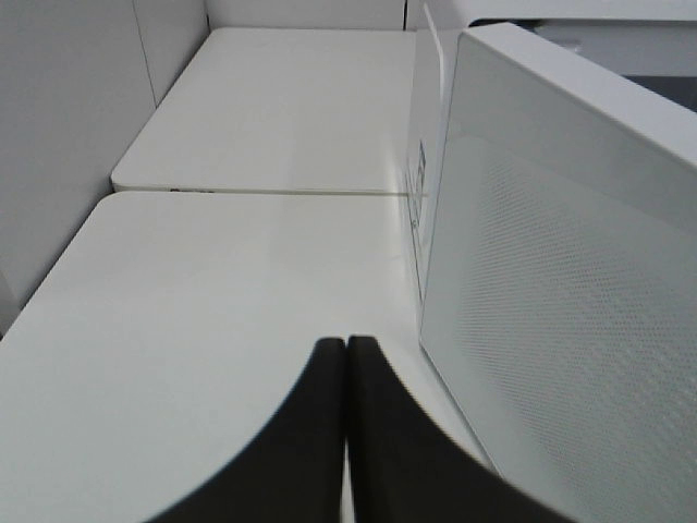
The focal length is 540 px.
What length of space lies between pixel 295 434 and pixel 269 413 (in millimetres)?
308

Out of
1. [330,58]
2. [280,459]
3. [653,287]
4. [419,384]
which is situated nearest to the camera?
[280,459]

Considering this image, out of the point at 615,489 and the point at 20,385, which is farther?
the point at 20,385

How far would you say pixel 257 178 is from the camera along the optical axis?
0.61 metres

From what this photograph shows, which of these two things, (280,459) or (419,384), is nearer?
(280,459)

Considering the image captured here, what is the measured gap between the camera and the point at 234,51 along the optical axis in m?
0.92

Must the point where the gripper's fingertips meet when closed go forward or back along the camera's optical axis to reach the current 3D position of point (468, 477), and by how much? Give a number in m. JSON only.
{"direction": "back", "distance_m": 0.053}

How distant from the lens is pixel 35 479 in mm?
336

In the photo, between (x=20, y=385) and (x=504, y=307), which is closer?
(x=504, y=307)

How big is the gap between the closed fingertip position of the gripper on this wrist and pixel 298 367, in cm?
28.8

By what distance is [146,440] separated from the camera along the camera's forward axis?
356mm

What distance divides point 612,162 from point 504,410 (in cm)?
17.2

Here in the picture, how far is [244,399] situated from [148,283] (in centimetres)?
15.9

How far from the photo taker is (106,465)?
1.125 feet

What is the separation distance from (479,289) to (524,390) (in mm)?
58

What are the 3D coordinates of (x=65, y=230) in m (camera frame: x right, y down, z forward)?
(-0.276, -0.007, 0.533)

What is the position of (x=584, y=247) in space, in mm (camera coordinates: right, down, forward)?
(95, 4, 216)

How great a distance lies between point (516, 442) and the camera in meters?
0.30

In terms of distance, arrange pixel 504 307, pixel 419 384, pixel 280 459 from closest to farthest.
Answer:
pixel 280 459, pixel 504 307, pixel 419 384

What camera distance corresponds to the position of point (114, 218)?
0.56 meters

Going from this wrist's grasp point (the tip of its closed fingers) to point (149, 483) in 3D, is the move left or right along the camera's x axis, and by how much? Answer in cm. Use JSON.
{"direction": "left", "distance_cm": 12.1}

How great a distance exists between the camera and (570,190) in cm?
21.6

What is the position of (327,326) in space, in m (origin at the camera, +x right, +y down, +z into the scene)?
(-0.015, 0.071, 0.430)

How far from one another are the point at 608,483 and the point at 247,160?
50.7cm

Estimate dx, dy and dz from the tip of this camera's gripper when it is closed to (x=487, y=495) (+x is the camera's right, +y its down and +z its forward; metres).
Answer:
(0.016, -0.002, -0.058)

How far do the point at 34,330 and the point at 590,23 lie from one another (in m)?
0.45

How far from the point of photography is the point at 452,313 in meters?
0.34
